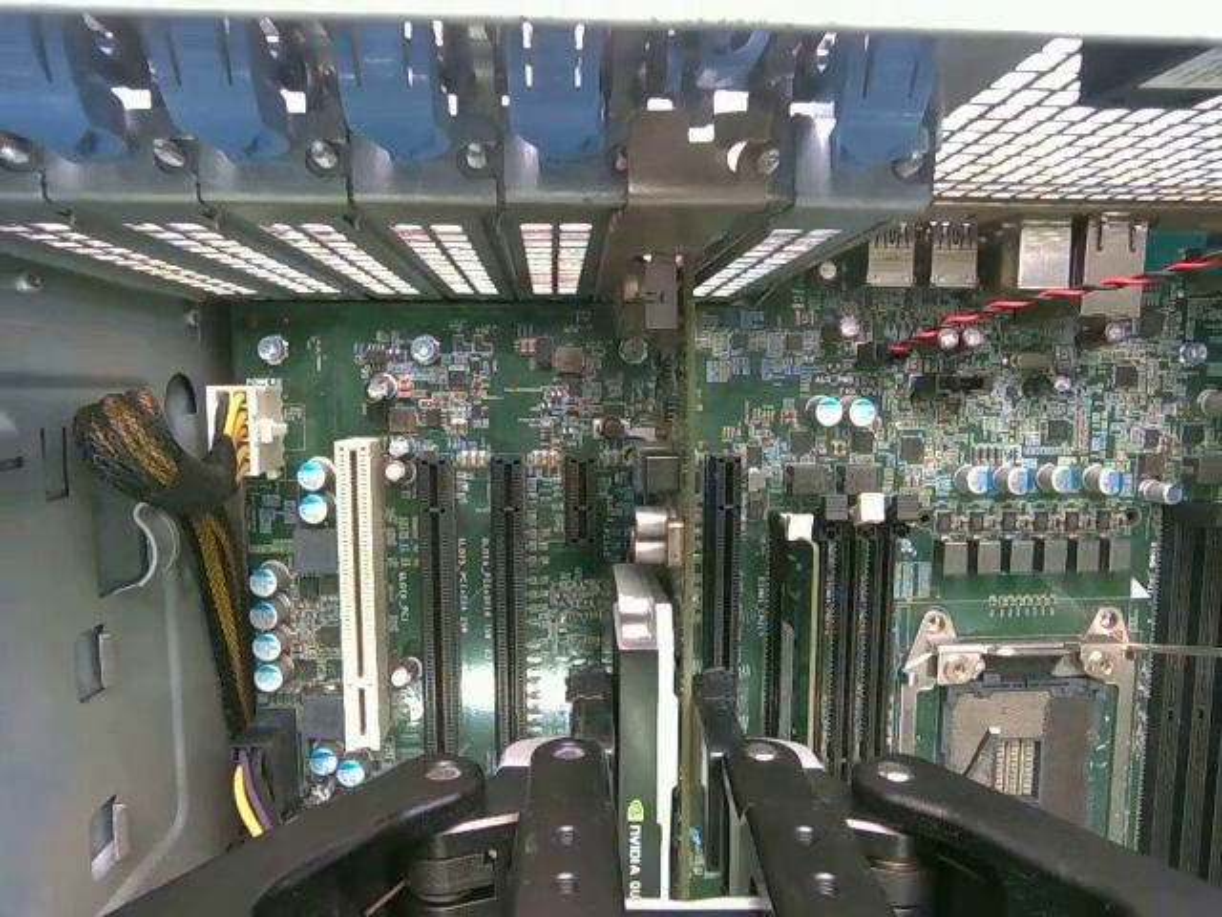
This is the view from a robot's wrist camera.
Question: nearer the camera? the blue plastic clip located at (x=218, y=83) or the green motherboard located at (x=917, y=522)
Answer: The blue plastic clip.

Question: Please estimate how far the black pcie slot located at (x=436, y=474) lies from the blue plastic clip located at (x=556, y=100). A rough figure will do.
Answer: About 14cm.

